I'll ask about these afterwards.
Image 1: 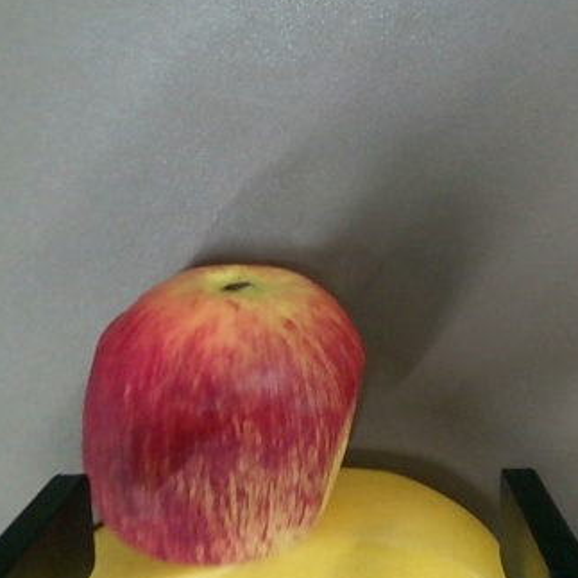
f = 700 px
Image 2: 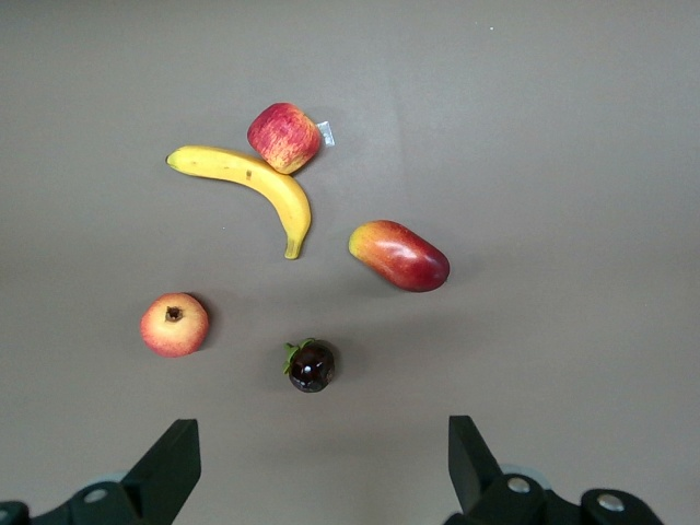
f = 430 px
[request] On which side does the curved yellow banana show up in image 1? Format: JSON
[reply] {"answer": "right"}
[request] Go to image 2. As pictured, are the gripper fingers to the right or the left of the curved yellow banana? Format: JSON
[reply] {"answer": "right"}
